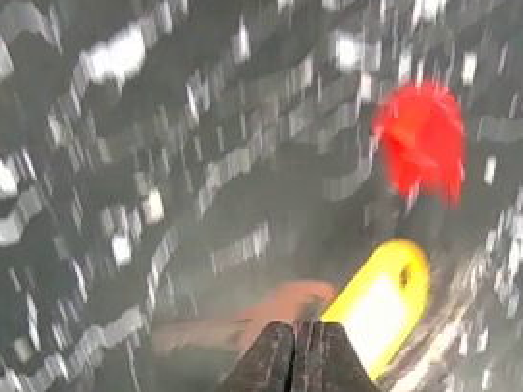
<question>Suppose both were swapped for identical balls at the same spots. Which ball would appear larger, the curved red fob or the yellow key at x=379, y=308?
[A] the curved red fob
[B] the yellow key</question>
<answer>B</answer>
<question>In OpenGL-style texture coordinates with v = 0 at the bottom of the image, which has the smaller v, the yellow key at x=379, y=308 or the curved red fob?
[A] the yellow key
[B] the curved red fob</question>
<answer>A</answer>
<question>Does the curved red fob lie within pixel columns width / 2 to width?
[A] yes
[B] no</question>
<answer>A</answer>
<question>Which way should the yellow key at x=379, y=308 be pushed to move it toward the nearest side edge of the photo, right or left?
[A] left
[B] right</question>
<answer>B</answer>
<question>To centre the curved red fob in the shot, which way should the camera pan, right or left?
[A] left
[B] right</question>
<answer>B</answer>
